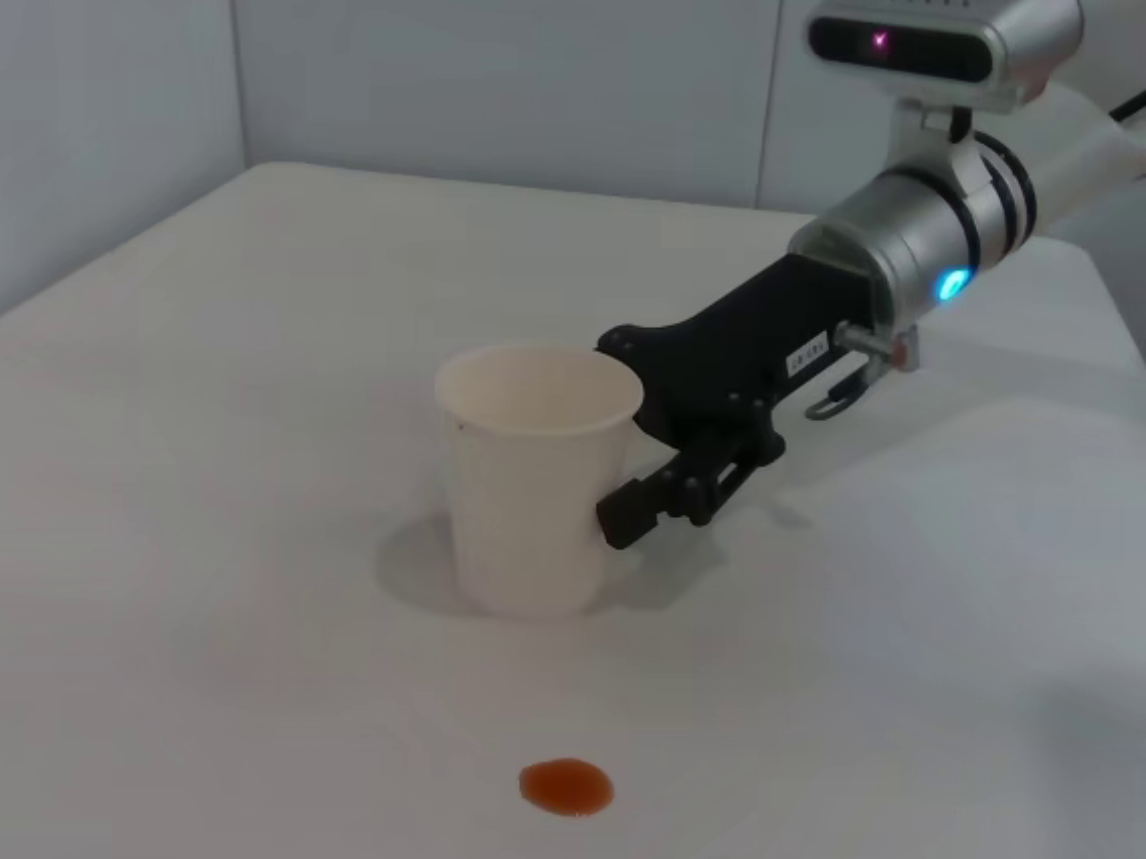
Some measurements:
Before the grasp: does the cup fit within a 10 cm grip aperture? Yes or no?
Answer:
Yes.
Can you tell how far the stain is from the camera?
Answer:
In this image, the depth of the stain is roughly 36.5 cm.
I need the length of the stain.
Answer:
Based on the photo, the length of the stain is estimated at 2.8 cm.
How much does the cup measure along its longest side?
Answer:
The true length of the cup, not its pixel size, is 9.9 cm.
